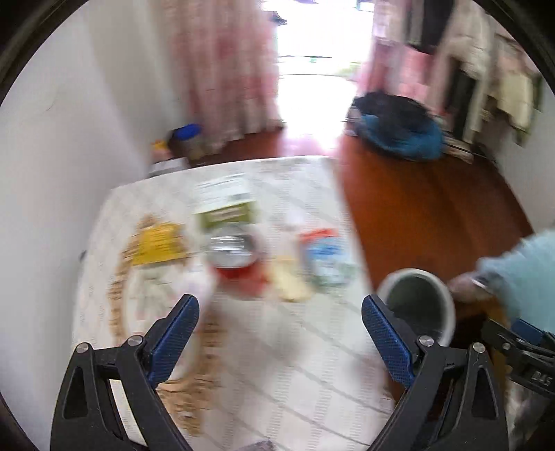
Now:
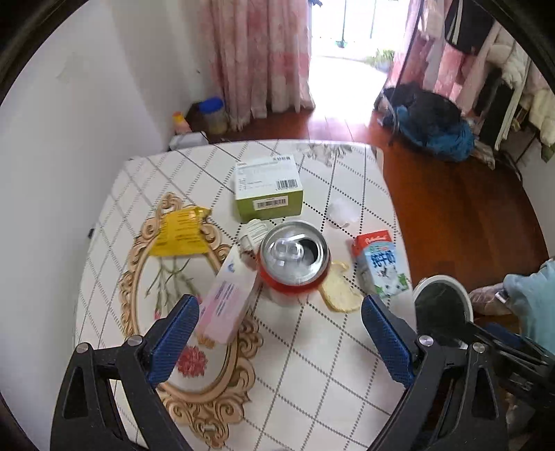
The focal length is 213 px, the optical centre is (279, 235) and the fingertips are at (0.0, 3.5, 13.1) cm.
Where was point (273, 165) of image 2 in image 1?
[230, 182]
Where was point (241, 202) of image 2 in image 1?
[203, 215]
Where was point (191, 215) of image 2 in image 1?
[169, 229]
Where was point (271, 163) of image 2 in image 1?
[228, 181]
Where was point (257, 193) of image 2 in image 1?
[215, 207]
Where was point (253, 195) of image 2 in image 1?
[211, 208]
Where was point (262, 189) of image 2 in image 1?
[219, 203]
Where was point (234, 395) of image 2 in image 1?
[204, 382]
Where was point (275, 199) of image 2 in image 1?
[230, 211]
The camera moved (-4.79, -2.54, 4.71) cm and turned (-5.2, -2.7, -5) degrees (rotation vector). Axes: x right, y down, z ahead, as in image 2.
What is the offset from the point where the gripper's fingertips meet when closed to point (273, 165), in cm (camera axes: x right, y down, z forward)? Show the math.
Same point in image 1: (230, 182)
Lens distortion: too large to triangulate
Depth by eye ≈ 26.7 cm
Right of the camera ≈ -0.7 cm
Down from the camera ≈ -9.0 cm
From the fingertips = (right, down, depth) − fingertips = (-0.7, -9.0, 26.7) − (0.0, 3.5, 13.1) = (-0.7, -12.5, 13.6) cm
If I closed now, would that point be between the fingertips? no
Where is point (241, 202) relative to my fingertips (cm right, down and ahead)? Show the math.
Same point in image 1: (203, 215)
Lens distortion: too large to triangulate
Depth by eye ≈ 25.0 cm
Right of the camera = (x − centre x) × depth ÷ focal length = (241 − 279) × 25.0 ÷ 213 = -4.5 cm
Down from the camera = (y − centre y) × depth ÷ focal length = (202 − 235) × 25.0 ÷ 213 = -3.9 cm
From the fingertips = (right, down, depth) − fingertips = (-4.5, -3.9, 25.0) − (0.0, 3.5, 13.1) = (-4.5, -7.4, 11.9) cm
If I closed now, would that point be between the fingertips? no
